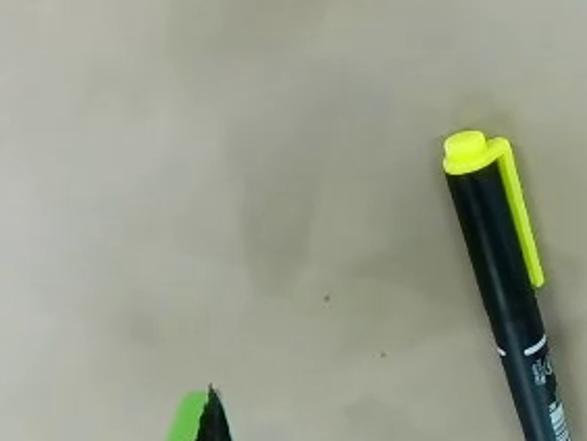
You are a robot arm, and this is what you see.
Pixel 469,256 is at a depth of 15.5 cm.
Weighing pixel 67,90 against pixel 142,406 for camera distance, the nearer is pixel 67,90.
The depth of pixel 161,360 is 18.7 cm.
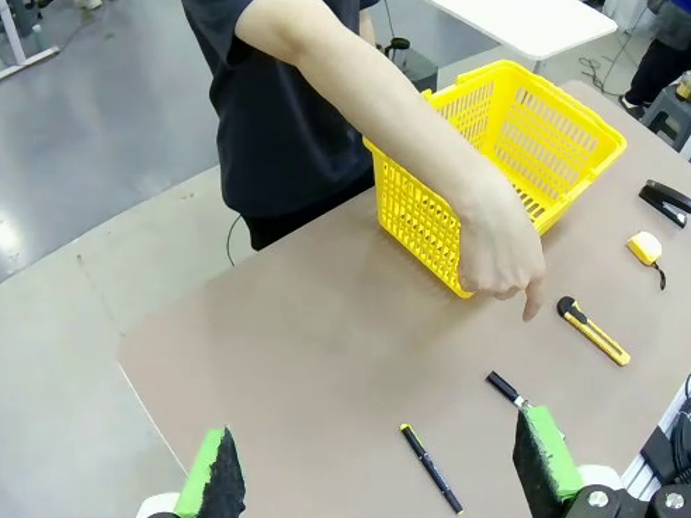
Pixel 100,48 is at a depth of 271.7 cm.
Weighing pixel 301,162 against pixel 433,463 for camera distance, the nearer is pixel 433,463.
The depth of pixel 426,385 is 64.7 cm.
